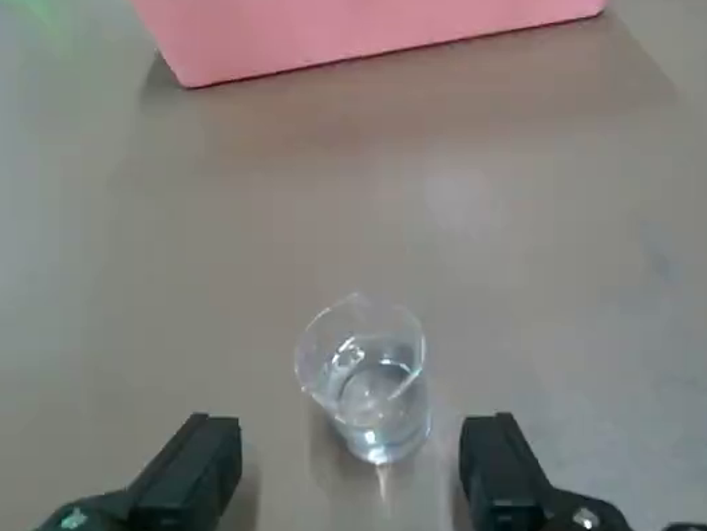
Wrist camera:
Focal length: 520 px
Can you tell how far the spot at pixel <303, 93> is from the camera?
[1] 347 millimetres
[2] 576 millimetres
1
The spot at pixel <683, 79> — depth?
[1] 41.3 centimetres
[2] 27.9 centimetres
2
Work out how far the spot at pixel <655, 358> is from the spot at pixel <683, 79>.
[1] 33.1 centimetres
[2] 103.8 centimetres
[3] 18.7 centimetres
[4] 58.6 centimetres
3
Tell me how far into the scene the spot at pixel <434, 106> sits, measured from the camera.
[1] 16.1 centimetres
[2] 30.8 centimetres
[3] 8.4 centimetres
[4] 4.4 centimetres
2
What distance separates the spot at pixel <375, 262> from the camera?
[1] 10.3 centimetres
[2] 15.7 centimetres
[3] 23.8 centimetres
3
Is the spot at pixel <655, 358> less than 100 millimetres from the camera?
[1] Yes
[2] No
2
